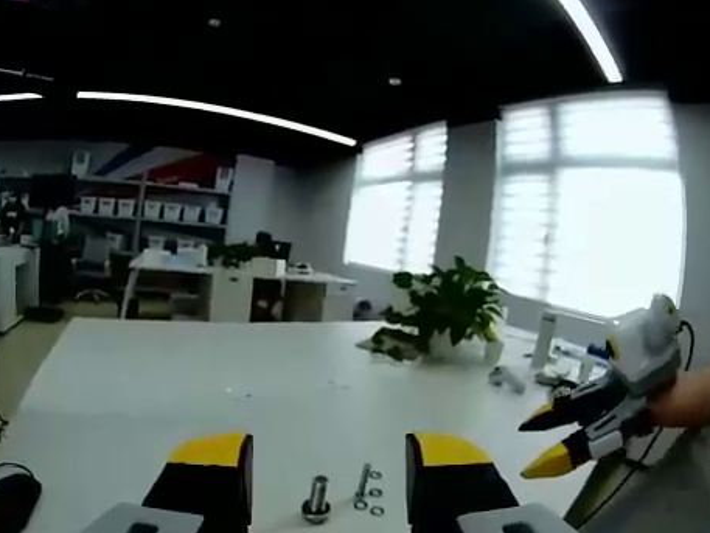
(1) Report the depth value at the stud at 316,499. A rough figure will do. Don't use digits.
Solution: thirty-one centimetres
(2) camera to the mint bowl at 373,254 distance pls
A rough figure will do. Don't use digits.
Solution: no mint bowl visible
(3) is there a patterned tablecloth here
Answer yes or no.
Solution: no
